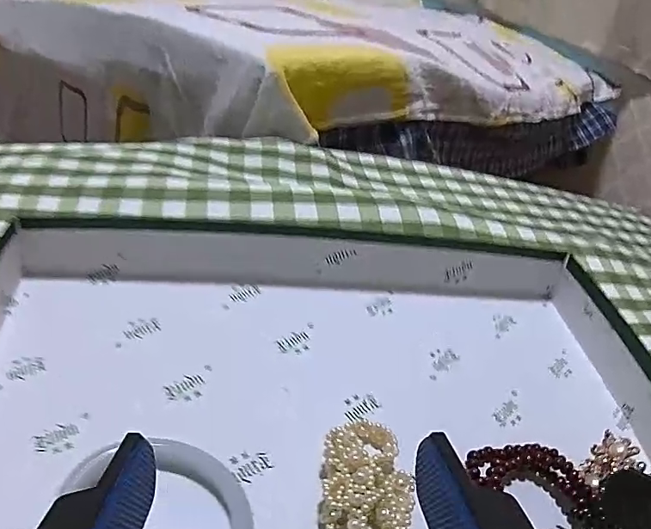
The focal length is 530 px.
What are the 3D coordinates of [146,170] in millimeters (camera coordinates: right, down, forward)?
(-129, -70, 368)

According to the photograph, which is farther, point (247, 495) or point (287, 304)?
point (287, 304)

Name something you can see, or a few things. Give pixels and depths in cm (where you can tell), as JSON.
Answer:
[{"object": "shallow white box", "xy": [287, 261], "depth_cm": 28.2}, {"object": "gold-pink brooch", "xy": [614, 455], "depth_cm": 20.2}, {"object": "pearl strand", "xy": [365, 498]}, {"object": "bed", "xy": [253, 51], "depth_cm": 50.1}, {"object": "dark red bead bracelet", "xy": [528, 468]}]

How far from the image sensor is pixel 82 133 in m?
0.726

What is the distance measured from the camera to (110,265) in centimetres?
26.4

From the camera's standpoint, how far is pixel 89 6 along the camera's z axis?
664mm

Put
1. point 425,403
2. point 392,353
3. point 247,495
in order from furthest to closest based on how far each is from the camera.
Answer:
1. point 392,353
2. point 425,403
3. point 247,495

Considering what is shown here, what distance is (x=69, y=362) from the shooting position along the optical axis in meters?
0.212

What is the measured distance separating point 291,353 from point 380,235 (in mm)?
84

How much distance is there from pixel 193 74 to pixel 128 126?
0.503ft

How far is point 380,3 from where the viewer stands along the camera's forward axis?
139.9 cm

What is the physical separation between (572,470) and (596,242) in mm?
276

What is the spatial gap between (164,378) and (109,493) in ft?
0.441

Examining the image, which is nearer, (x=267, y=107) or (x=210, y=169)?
(x=210, y=169)

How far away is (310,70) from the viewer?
1.698 ft

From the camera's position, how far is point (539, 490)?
0.656ft

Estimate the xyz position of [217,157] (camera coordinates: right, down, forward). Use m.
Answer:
(-0.089, -0.090, 0.430)

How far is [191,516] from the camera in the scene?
0.541ft
